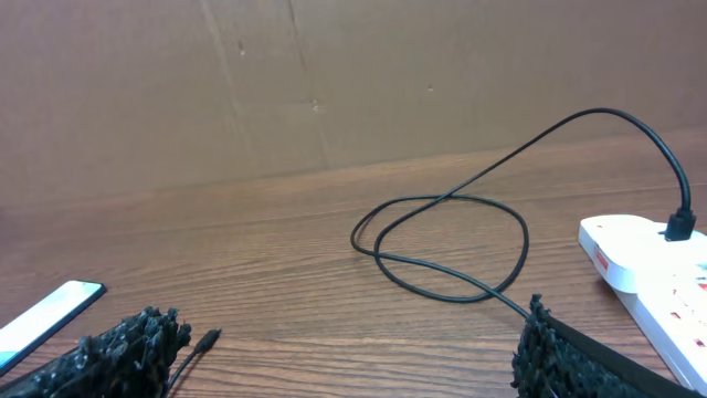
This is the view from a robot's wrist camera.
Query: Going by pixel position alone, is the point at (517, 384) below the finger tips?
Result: yes
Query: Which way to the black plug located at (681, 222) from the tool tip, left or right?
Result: right
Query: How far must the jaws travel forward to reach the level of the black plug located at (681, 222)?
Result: ~165 mm
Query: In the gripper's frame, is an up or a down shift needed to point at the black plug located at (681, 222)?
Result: down
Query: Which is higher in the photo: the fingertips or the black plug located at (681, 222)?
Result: the black plug located at (681, 222)
